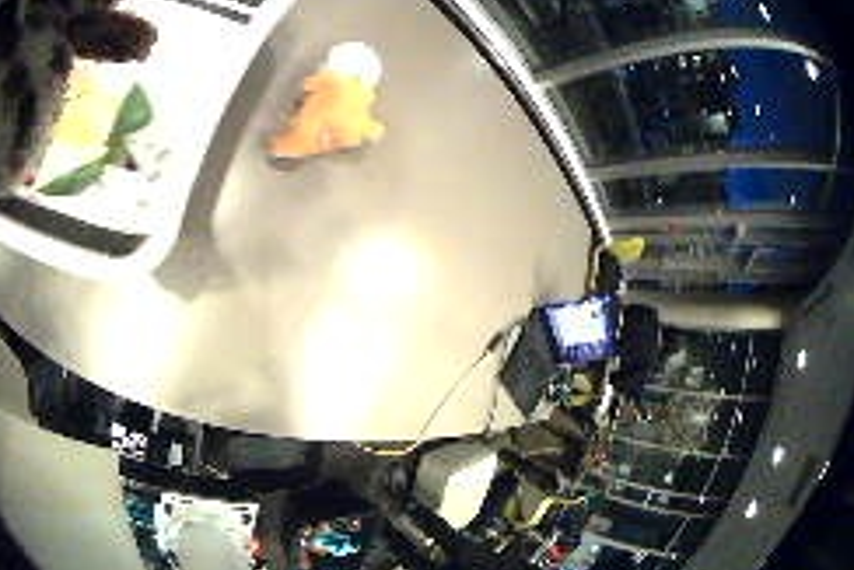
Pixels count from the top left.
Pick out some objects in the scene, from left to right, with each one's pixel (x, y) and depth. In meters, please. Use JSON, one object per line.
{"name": "orange plush toy", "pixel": [334, 113], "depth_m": 0.284}
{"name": "computer monitor", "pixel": [579, 330], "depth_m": 0.714}

